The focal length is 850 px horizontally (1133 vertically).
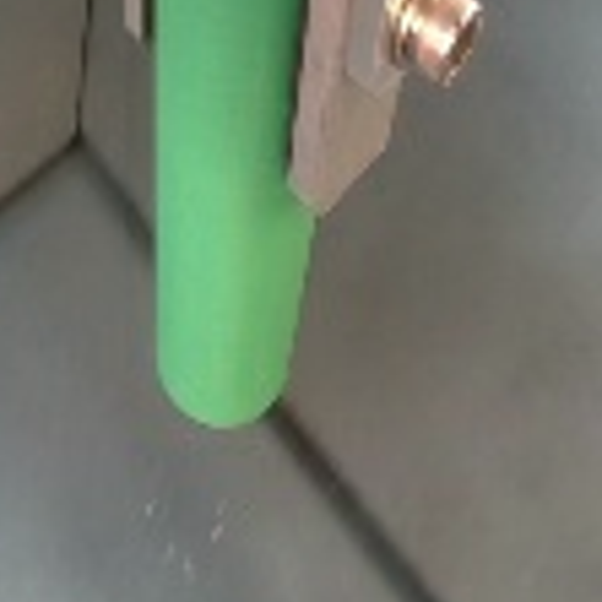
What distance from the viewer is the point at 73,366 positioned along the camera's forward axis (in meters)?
0.314

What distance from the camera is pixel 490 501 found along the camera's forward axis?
0.286 meters

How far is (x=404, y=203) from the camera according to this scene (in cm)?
29.4

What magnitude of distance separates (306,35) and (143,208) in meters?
0.220

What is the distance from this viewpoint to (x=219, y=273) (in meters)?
0.168

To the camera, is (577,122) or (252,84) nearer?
(252,84)

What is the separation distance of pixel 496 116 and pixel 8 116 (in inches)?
7.24

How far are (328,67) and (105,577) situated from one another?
0.661ft

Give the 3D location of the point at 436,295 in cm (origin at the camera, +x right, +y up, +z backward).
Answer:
(4.4, 0.2, -29.0)

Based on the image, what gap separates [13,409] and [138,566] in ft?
0.209

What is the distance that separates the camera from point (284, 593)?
0.297m

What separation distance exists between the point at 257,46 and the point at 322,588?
19.7cm

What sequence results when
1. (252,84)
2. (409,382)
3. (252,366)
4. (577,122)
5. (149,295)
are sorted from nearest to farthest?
(252,84) → (252,366) → (577,122) → (409,382) → (149,295)

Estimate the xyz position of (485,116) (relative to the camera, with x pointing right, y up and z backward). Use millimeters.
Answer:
(59, 45, -283)

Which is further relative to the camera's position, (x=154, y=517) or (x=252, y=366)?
(x=154, y=517)

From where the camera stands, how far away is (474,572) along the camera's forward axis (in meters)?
0.288

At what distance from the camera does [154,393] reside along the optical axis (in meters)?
0.316

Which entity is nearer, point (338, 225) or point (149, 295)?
point (338, 225)

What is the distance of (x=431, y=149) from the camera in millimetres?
290

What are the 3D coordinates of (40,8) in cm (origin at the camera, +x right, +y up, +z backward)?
(-10.4, 8.8, -32.7)

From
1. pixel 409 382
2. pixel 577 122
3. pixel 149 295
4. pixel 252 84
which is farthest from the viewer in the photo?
pixel 149 295

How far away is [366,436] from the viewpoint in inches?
11.82

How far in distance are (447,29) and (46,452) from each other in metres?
0.226
